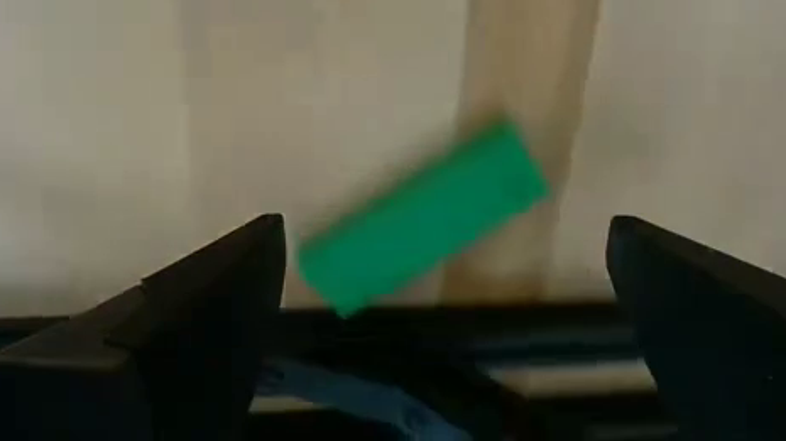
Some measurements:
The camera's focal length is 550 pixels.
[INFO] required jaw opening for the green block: 3.2 cm
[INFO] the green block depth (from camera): 19.3 cm
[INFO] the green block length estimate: 9.2 cm
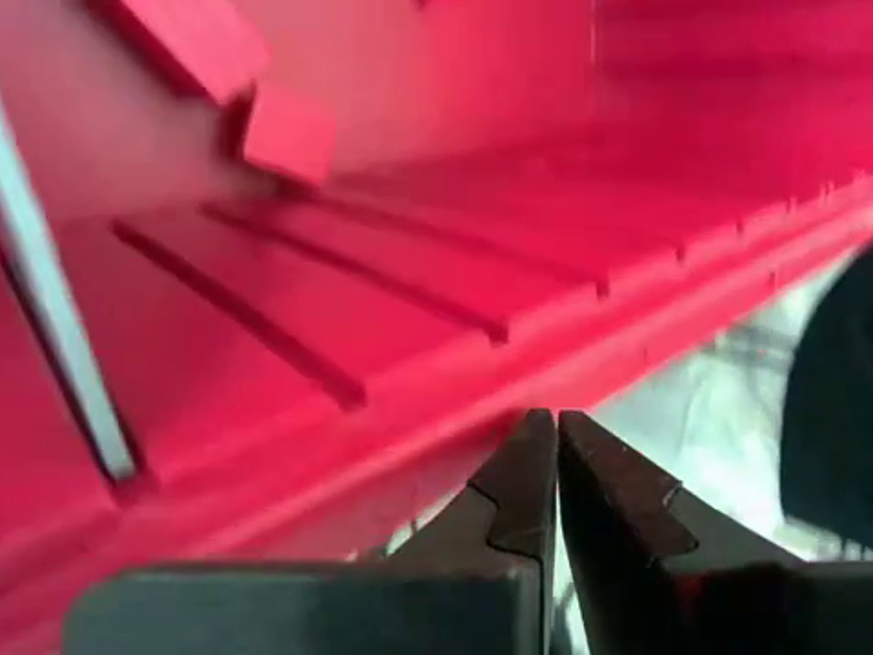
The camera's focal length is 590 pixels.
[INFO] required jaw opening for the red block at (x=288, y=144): 2.6 cm
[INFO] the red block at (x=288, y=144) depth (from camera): 18.5 cm
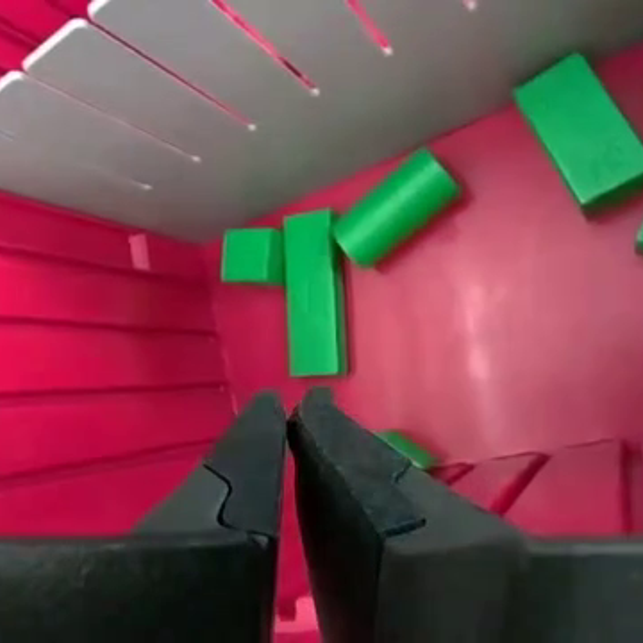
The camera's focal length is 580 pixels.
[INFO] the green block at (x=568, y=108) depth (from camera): 24.2 cm
